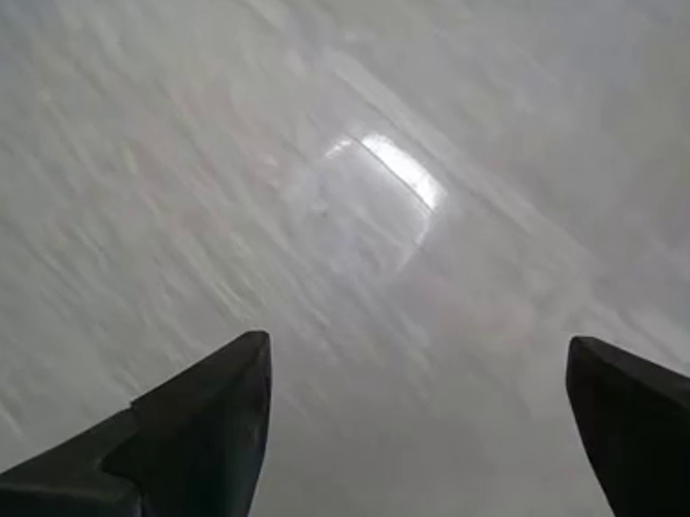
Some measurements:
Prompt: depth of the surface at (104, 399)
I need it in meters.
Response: roughly 0.209 m

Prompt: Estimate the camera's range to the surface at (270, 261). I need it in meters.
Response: roughly 0.213 m

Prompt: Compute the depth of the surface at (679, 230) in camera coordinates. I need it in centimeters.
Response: roughly 20.9 cm

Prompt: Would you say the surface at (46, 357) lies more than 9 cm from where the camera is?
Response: yes

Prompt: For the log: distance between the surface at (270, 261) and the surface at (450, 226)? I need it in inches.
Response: roughly 2.6 in

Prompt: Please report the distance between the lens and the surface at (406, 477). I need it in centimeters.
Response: roughly 20.2 cm

